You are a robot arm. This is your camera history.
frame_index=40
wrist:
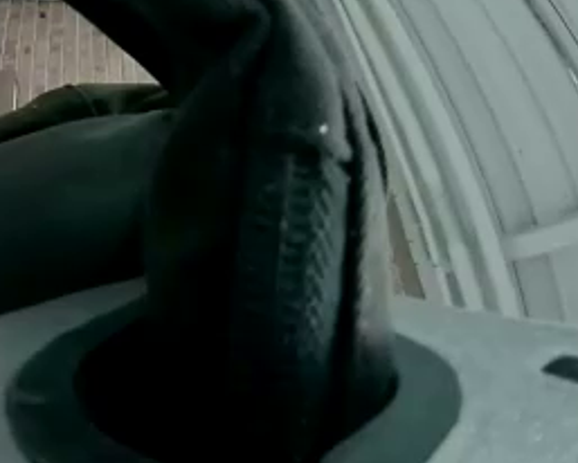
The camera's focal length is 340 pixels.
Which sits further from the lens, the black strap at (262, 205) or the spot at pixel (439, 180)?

spot at pixel (439, 180)

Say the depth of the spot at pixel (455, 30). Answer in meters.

1.63

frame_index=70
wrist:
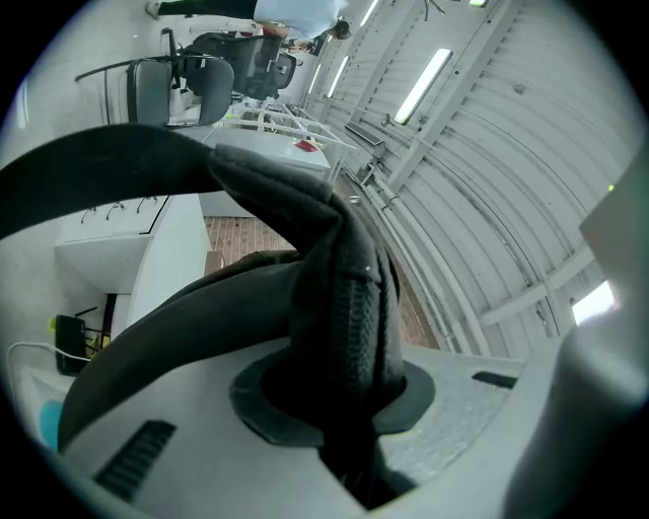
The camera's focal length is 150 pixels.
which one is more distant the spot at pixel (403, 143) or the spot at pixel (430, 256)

spot at pixel (403, 143)

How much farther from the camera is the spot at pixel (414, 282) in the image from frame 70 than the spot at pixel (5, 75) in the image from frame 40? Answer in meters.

0.75

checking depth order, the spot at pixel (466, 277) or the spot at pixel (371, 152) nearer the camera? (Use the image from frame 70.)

spot at pixel (466, 277)

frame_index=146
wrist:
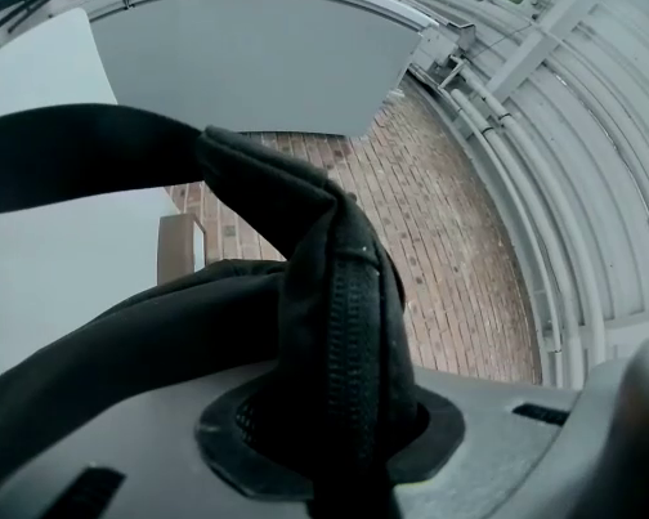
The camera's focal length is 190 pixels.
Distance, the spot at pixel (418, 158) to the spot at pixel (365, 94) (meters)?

0.54

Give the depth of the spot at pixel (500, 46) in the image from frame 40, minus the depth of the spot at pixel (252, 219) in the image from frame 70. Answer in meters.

0.23

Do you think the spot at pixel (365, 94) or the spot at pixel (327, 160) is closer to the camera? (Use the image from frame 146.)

spot at pixel (365, 94)

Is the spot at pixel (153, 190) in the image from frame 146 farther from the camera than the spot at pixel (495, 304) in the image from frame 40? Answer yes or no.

no

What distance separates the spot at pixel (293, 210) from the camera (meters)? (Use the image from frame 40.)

0.07

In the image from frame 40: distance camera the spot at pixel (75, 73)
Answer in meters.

1.01

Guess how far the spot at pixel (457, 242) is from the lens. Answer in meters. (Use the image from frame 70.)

1.34

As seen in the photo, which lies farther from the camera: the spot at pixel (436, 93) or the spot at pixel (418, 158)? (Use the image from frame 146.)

spot at pixel (436, 93)

